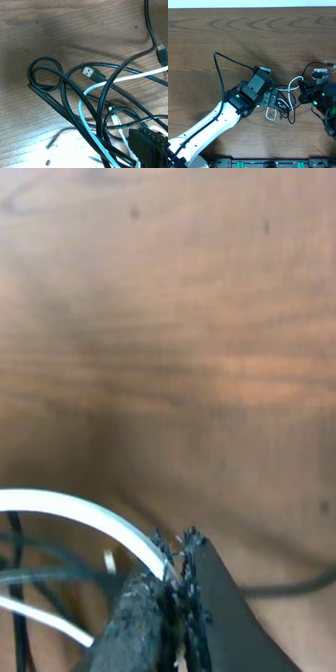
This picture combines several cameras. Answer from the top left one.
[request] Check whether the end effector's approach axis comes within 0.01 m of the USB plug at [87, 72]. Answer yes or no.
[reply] no
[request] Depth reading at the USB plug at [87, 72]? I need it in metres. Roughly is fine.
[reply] 0.21 m
